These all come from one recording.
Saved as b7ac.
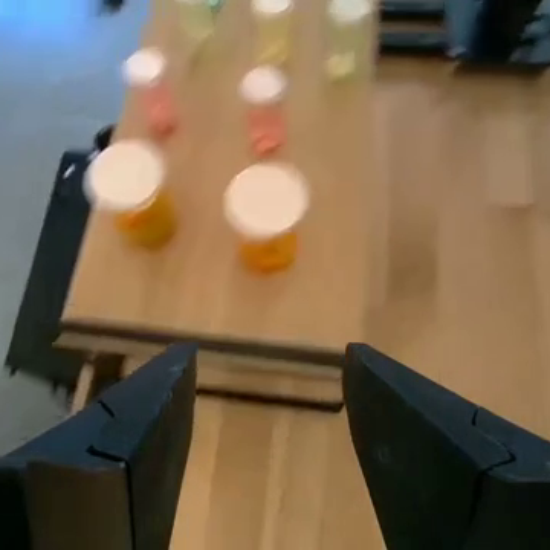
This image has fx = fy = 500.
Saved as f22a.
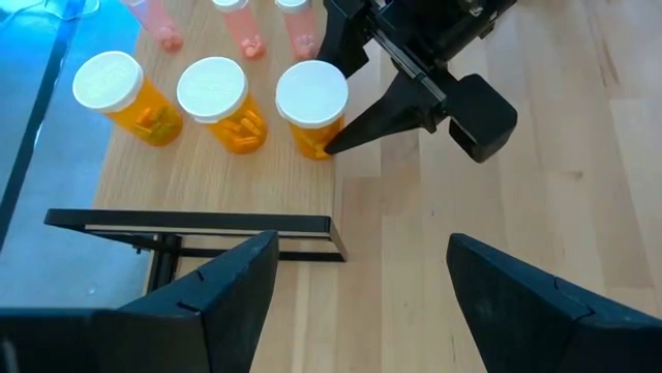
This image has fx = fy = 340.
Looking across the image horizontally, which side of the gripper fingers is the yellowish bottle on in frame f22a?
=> left
